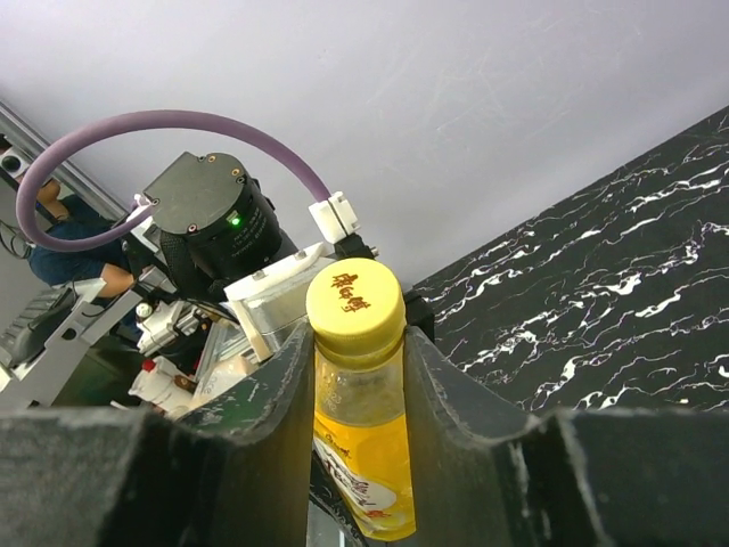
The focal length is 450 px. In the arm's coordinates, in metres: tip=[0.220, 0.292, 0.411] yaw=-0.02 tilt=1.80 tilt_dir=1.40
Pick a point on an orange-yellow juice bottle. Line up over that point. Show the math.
Orange-yellow juice bottle: pixel (355, 304)
Going straight down, the gripper lands at: (363, 336)
Error right in the image ≈ 0.008 m
Error up in the image ≈ -0.006 m, ignoring height (the point only appears above the landing spot because of the viewpoint)
Image right, in the arm's axes = (cos(yaw), sin(yaw)) = (cos(-0.02), sin(-0.02)) = (1.000, -0.020)
Image up, in the arm's axes = (-sin(yaw), cos(yaw)) = (0.020, 1.000)
Move = error right × image right + error up × image up = 0.008 × (1.000, -0.020) + (-0.006) × (0.020, 1.000) = (0.008, -0.006) m
New position = tip + move = (0.220, 0.292) + (0.008, -0.006) = (0.228, 0.286) m
Distance to move = √(0.008² + (-0.006)²) = 0.010 m
Lined up before the move (within 0.02 m)? 0.010 < 0.02, so yes
